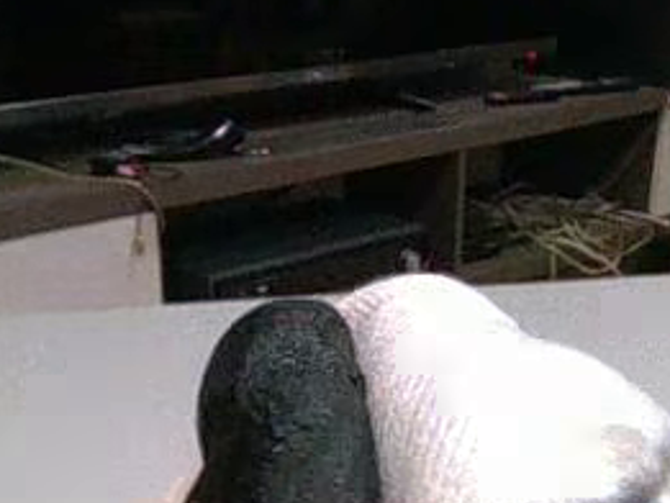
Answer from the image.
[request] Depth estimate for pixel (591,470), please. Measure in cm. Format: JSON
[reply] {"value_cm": 6.6}
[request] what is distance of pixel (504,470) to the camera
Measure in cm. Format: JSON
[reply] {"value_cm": 6.7}
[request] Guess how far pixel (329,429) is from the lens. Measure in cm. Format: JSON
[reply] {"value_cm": 7.2}
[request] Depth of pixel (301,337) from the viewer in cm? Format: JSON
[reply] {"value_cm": 8.6}
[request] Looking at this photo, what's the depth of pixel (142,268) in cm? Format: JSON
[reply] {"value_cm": 116.2}
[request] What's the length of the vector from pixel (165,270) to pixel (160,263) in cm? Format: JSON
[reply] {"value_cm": 3.7}
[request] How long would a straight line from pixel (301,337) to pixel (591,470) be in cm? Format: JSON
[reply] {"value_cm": 2.8}
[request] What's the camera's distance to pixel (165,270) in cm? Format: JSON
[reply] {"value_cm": 122.4}
